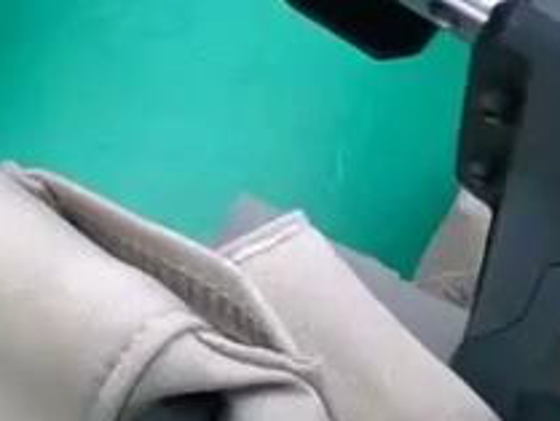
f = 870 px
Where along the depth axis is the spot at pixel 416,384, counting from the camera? 11.4 centimetres
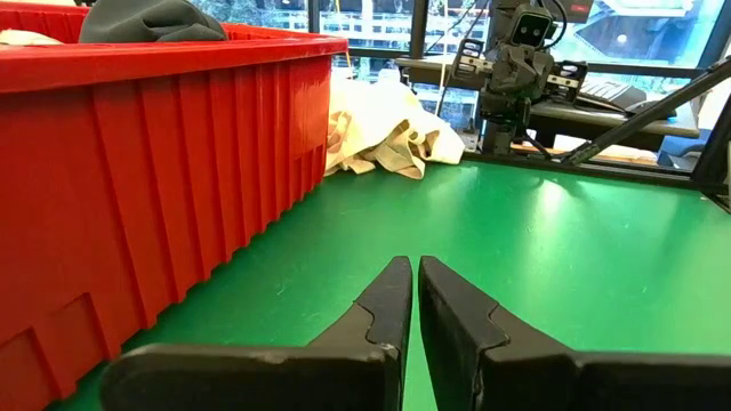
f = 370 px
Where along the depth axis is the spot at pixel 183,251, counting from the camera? 31.6 centimetres
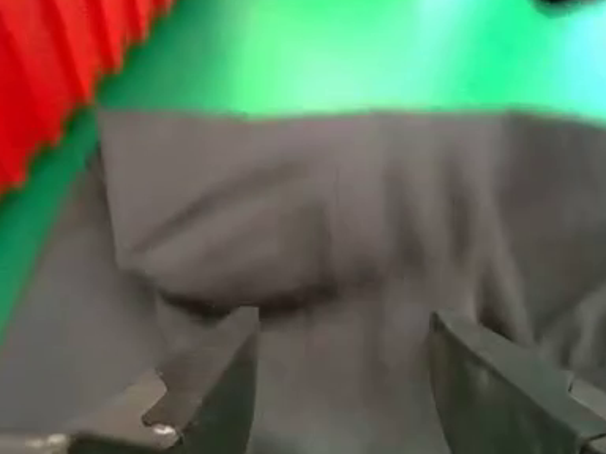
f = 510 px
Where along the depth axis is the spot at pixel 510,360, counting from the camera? 8.0 centimetres
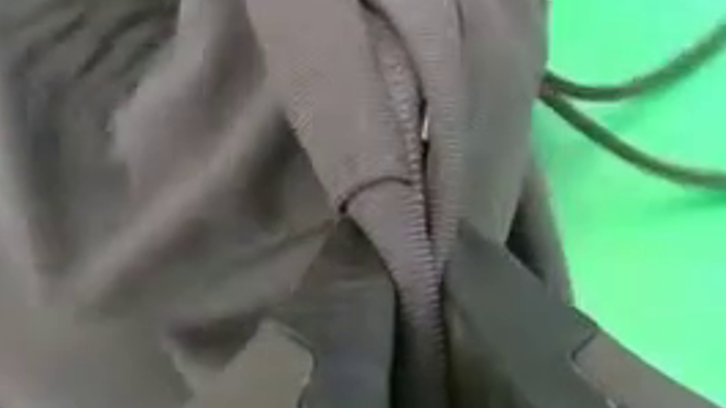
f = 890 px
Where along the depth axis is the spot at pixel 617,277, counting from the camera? 33.0 centimetres
